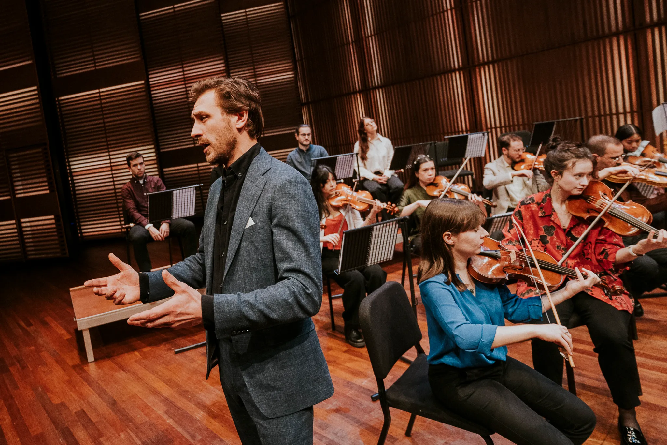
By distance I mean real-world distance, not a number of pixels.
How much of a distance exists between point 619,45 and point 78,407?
6.06m

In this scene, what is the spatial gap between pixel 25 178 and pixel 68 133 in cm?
119

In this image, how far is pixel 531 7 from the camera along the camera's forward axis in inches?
242

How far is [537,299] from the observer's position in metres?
1.96

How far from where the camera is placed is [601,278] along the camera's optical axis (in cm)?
244

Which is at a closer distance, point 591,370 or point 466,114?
point 591,370

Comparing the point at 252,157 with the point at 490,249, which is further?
the point at 490,249

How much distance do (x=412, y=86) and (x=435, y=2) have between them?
3.99 feet

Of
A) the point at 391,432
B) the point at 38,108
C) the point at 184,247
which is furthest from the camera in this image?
the point at 38,108

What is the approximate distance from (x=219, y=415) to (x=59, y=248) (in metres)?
6.76

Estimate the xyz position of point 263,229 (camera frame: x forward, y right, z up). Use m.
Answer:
(1.31, -0.18, -0.02)

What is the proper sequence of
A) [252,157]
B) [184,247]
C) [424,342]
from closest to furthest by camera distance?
1. [252,157]
2. [424,342]
3. [184,247]

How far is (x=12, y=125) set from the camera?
8414 millimetres

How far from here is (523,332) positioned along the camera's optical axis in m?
1.66

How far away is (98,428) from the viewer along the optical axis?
2.96 metres

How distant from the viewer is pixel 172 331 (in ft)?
15.2

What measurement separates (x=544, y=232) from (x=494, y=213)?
98.6 inches

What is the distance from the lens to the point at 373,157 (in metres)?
6.64

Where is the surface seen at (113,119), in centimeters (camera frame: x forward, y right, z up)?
(907, -388, 182)

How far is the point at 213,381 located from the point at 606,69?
5217mm

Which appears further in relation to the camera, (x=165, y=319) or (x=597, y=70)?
(x=597, y=70)

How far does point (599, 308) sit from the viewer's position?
2334mm

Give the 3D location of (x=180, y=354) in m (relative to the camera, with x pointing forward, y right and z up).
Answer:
(3.98, -1.19, -1.03)
